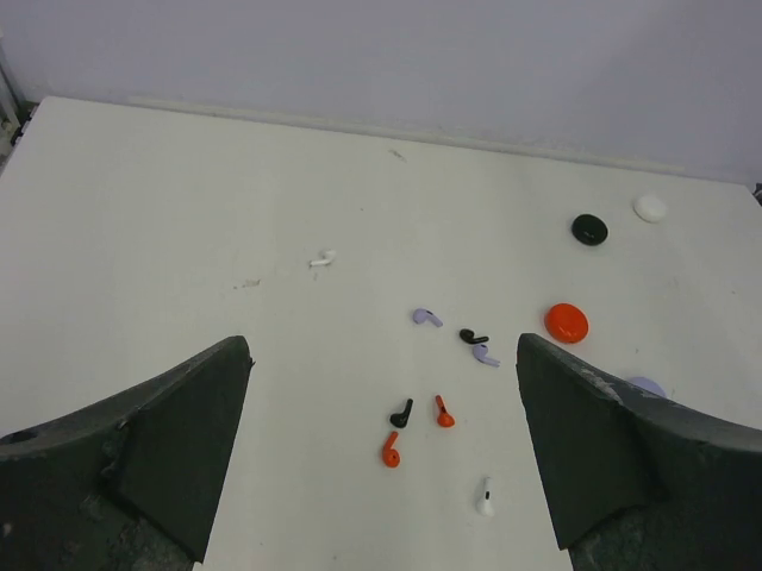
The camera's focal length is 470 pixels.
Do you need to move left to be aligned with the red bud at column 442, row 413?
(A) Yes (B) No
(B) No
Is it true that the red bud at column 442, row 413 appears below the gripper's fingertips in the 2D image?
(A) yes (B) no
(A) yes
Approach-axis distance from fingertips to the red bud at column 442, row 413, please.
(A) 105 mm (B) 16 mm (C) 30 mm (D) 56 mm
(A) 105 mm
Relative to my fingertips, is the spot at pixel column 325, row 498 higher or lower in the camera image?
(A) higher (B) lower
(B) lower
